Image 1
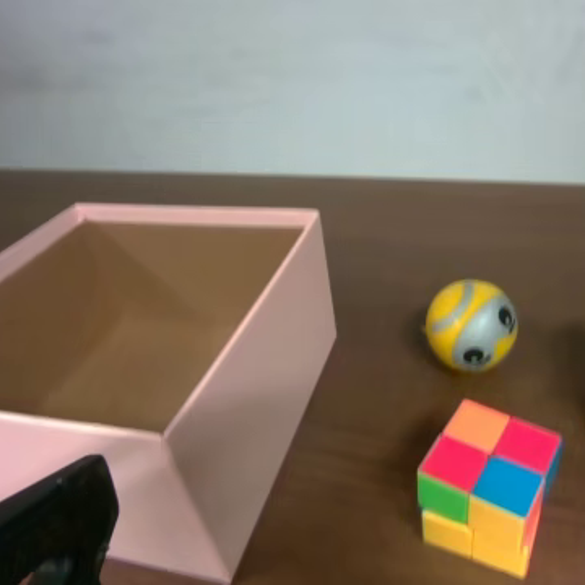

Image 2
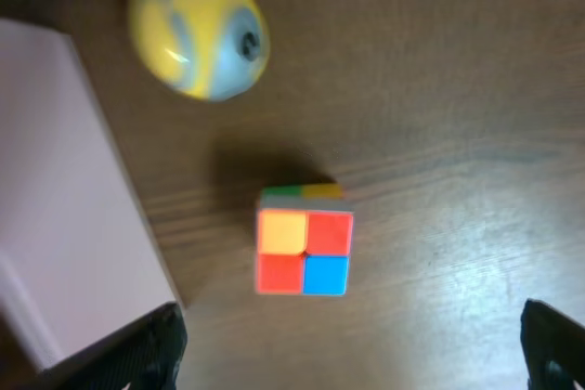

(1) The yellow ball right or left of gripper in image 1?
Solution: right
